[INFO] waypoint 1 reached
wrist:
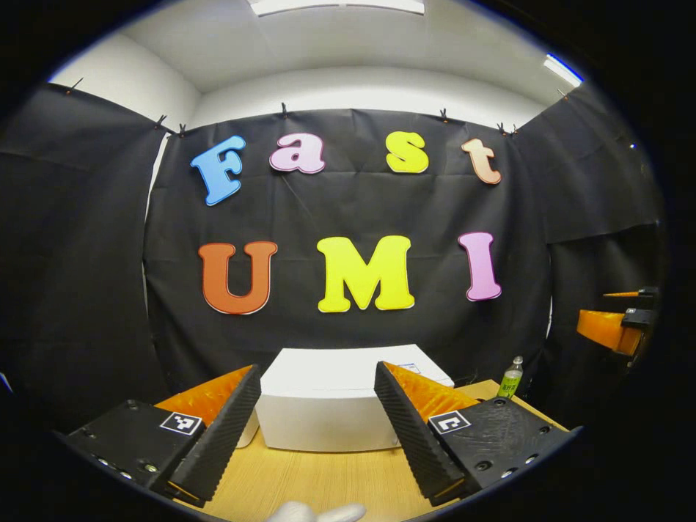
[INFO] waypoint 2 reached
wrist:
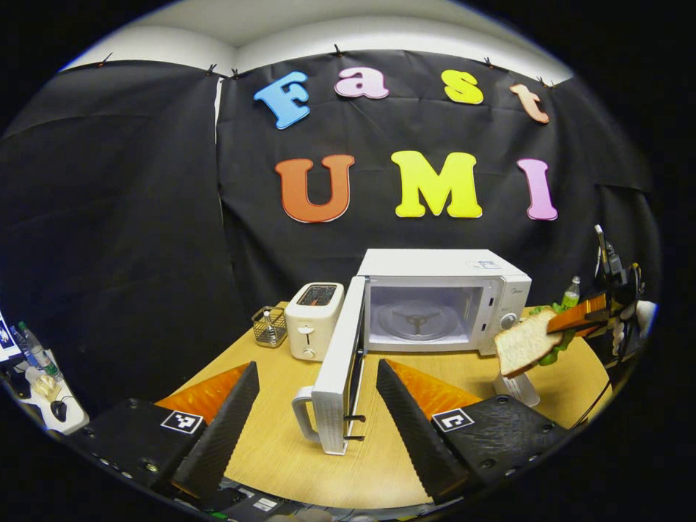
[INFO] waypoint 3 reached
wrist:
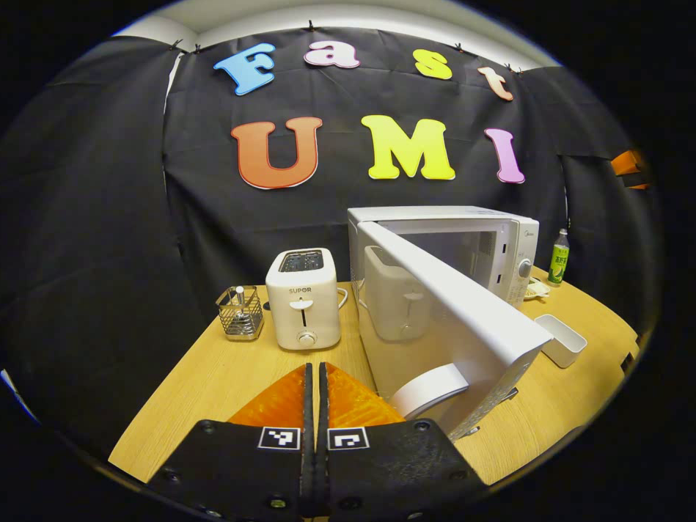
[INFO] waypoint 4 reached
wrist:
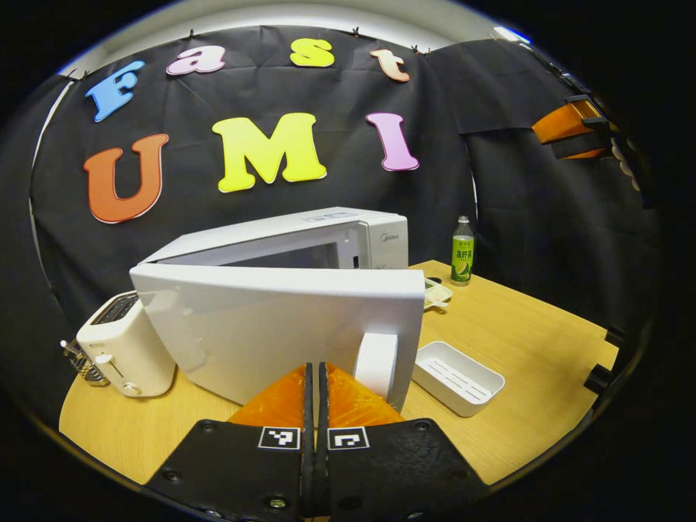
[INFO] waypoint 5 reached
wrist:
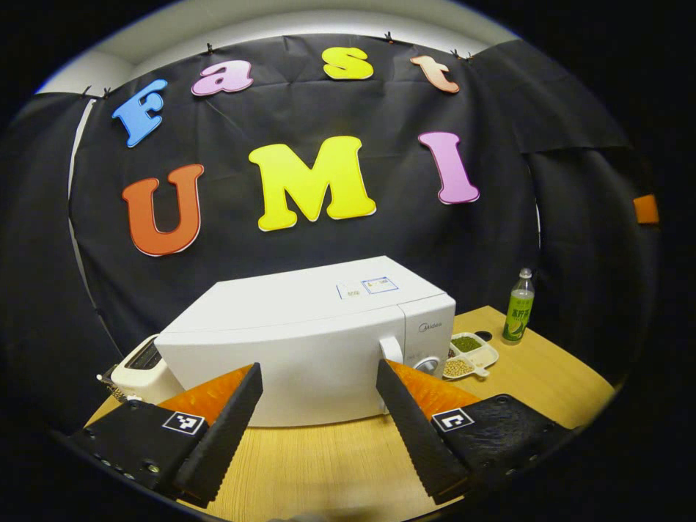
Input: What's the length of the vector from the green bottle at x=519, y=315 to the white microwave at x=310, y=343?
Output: 45.8 cm
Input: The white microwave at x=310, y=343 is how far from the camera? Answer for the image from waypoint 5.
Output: 23.7 cm
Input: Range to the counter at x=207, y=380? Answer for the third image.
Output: 28.2 cm
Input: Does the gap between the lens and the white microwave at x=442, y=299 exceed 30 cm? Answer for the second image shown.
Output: yes
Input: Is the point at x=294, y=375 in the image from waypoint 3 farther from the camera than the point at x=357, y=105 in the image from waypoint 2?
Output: no
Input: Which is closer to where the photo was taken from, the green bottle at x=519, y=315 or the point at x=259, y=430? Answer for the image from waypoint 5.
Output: the point at x=259, y=430
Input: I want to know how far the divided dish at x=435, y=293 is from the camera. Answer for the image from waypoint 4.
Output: 55.2 cm
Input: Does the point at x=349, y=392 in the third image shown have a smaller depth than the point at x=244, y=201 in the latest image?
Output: yes
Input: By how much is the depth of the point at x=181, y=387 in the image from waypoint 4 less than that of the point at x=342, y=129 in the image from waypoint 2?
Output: 51.6 cm
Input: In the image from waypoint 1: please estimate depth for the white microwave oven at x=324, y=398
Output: 34.5 cm
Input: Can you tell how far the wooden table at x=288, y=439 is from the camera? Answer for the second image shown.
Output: 28.6 cm
